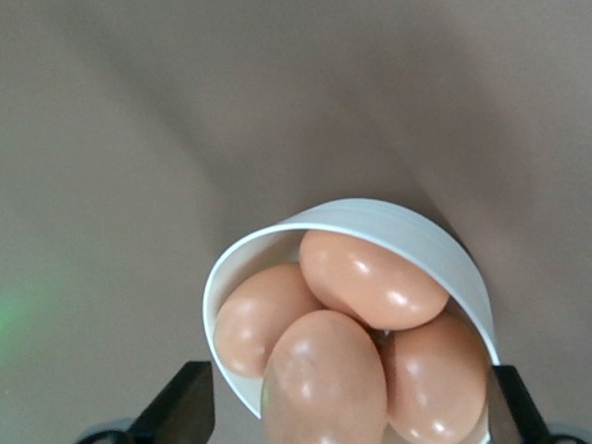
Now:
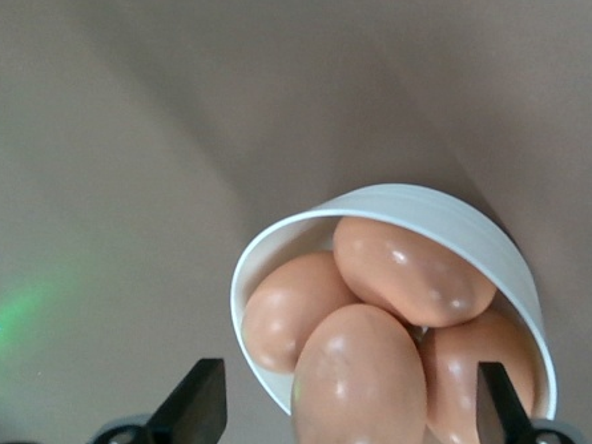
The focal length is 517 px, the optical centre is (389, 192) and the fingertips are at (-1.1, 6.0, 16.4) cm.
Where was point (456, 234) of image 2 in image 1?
[414, 246]
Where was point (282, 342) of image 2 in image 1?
[252, 348]
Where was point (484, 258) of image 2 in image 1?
[439, 268]
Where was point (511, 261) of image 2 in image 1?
[463, 269]
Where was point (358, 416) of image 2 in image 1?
[323, 414]
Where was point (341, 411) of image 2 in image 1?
[307, 410]
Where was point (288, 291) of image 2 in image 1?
[257, 300]
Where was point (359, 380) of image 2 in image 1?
[323, 381]
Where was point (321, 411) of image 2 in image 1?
[288, 410]
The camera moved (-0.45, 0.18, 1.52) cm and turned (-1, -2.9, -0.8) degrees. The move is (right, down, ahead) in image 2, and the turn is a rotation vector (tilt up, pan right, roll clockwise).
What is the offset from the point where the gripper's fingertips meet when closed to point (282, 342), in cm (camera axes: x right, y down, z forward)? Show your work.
Match in image 1: (252, 348)
Lens distortion: small
Corrected for the turn = (252, 348) rotated by (1, 2.9, 0.8) degrees = (278, 335)
Parallax in y = 335 - 342 = -7 px, too small to triangulate
Depth: about 17.7 cm
Right of the camera = (x - centre x) * depth / focal length = (282 - 389) * 17.7 / 517 = -3.7 cm
Down from the camera = (y - centre y) * depth / focal length = (342 - 192) * 17.7 / 517 = 5.1 cm
From the fingertips = (right, down, depth) - fingertips = (-3.7, 5.1, 17.7) - (-1.1, 6.0, 16.4) = (-2.6, -0.9, 1.3) cm
Between the fingers? maybe
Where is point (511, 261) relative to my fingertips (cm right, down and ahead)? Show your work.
Match in image 1: (463, 269)
Lens distortion: small
Corrected for the turn = (463, 269) rotated by (1, 2.9, 0.8) degrees = (489, 262)
Parallax in x = 489 - 511 = -22 px
Pixels from centre = 489 - 389 = 100 px
Depth = (focal length * move right - pixels from centre * move ahead) / parallax = (517 * (-0.45) - 100 * 1.52) / (-22) = (-232.65 - 152) / (-22) = -384.65 / (-22) = 17.5 cm
Right of the camera = (x - centre x) * depth / focal length = (511 - 389) * 17.5 / 517 = 4.1 cm
Down from the camera = (y - centre y) * depth / focal length = (261 - 192) * 17.5 / 517 = 2.3 cm
From the fingertips = (right, down, depth) - fingertips = (4.1, 2.3, 17.5) - (-1.1, 6.0, 16.4) = (5.2, -3.7, 1.1) cm
Between the fingers? no
